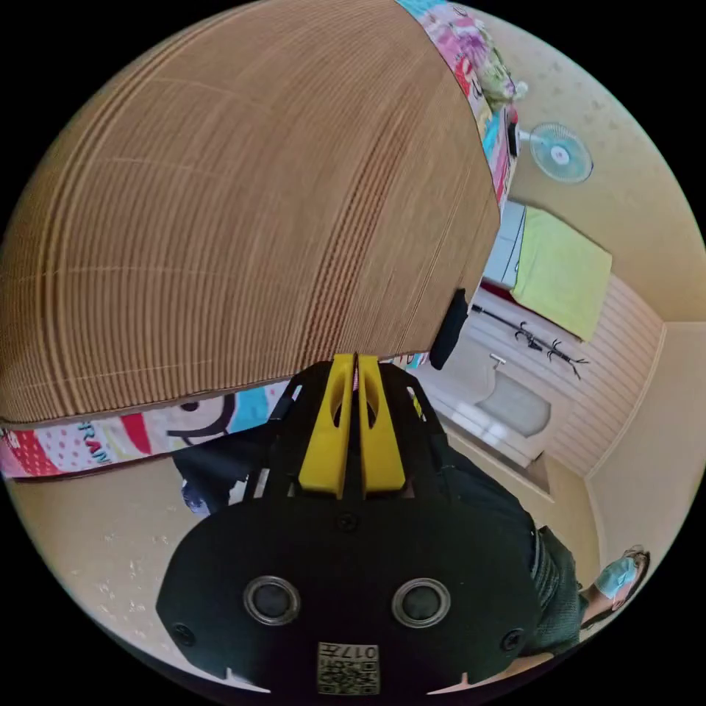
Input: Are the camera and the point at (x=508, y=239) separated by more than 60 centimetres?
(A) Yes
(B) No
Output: (A) Yes
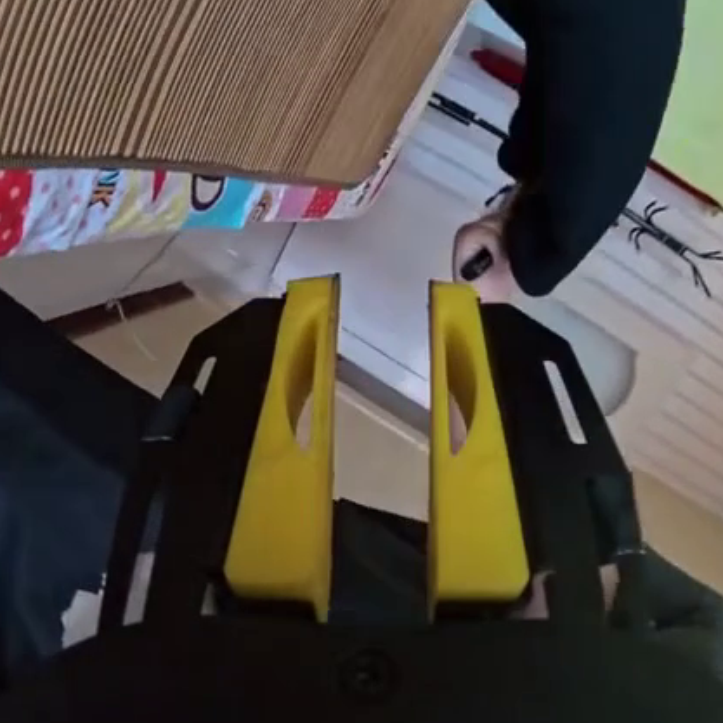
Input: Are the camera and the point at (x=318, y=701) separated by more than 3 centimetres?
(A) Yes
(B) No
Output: (A) Yes
